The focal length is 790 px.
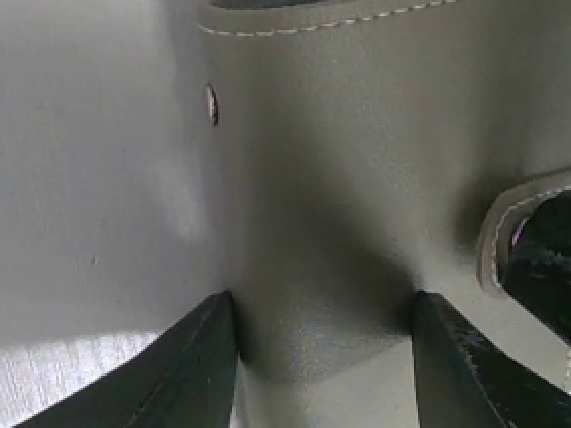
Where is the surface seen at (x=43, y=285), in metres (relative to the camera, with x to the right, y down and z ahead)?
(-0.041, 0.012, 0.133)

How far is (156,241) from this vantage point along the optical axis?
0.138 meters

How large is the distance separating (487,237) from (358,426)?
1.84 inches

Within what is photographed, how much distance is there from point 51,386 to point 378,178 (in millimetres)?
70

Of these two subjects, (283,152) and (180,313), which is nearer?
(283,152)

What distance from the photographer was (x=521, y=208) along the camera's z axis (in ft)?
0.477

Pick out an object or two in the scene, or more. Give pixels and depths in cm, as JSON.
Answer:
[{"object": "grey wallet", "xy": [384, 126], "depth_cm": 12.9}]

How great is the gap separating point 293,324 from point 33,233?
0.047 meters

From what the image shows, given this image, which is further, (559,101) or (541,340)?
(541,340)

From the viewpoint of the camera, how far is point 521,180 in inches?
5.78

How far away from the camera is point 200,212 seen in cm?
13.9

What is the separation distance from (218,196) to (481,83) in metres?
0.049

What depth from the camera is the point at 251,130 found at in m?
0.124

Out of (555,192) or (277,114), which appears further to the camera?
(555,192)

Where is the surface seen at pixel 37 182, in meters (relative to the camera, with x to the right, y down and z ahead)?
(-0.040, -0.005, 0.125)

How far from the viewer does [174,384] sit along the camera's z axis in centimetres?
9.7

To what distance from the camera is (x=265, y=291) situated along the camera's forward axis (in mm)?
138

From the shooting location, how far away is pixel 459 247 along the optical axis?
147 mm
